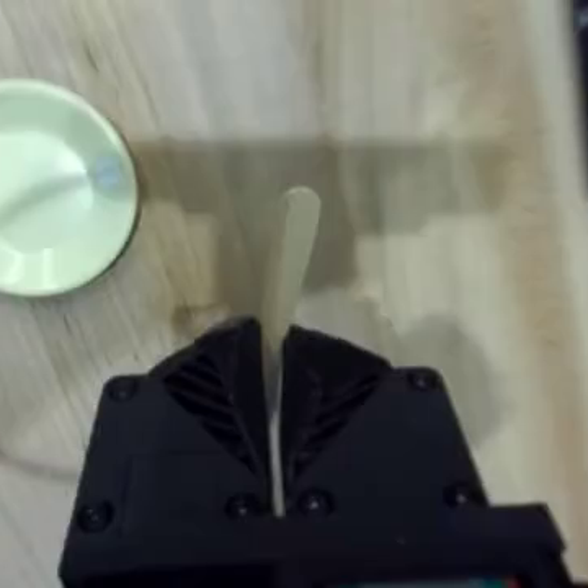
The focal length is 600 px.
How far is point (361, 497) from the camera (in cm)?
10.9
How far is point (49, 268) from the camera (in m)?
0.234
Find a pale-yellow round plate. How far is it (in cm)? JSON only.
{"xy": [25, 177], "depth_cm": 22.9}
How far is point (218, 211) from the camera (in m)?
0.245
